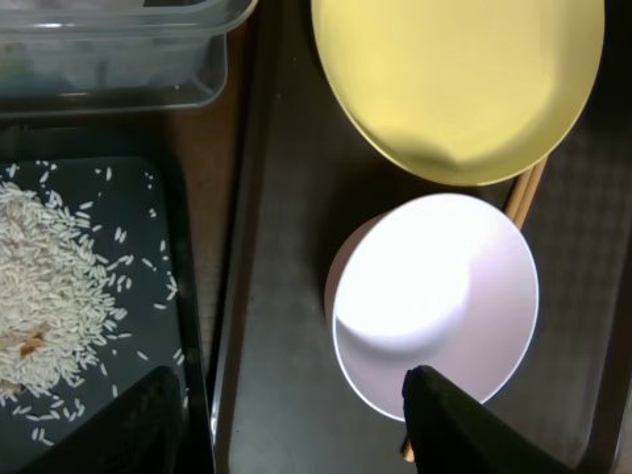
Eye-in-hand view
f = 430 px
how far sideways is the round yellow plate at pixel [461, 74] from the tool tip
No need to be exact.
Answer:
right 4 inches
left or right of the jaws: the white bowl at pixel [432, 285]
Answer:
right
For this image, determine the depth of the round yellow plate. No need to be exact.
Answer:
10 inches
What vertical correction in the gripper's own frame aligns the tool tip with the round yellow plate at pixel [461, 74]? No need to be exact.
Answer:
up 2 inches
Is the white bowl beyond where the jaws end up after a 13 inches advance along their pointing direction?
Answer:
no
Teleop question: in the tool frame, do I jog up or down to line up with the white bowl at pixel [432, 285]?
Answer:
down
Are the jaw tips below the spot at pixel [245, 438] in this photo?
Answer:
no
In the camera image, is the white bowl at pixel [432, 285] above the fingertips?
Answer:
yes
